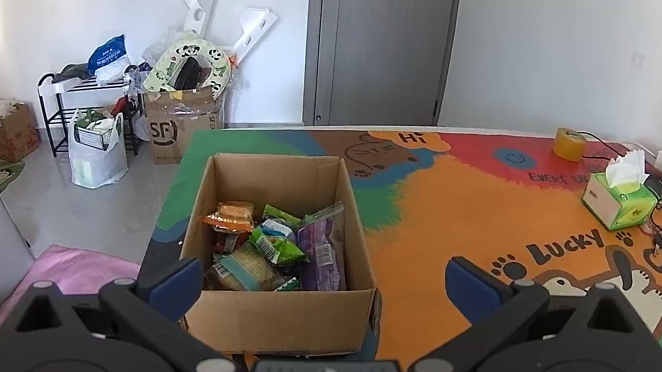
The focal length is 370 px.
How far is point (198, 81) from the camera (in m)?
1.742
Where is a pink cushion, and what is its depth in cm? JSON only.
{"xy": [77, 271], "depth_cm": 66.8}
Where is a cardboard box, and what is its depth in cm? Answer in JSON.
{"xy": [233, 321], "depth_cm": 26.4}
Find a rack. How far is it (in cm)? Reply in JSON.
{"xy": [63, 115], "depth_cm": 189.4}
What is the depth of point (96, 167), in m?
1.624
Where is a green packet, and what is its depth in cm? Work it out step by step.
Pixel: (280, 251)
Edges: (251, 233), (295, 261)
Size in pixels = √((295 - 251)² + (261 - 233)²) = 52 px
Real size ≈ 5.1 cm
Distance = focal length × real size / size in pixels = 370 × 5.1 / 52 = 36.3 cm
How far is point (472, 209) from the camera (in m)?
0.532
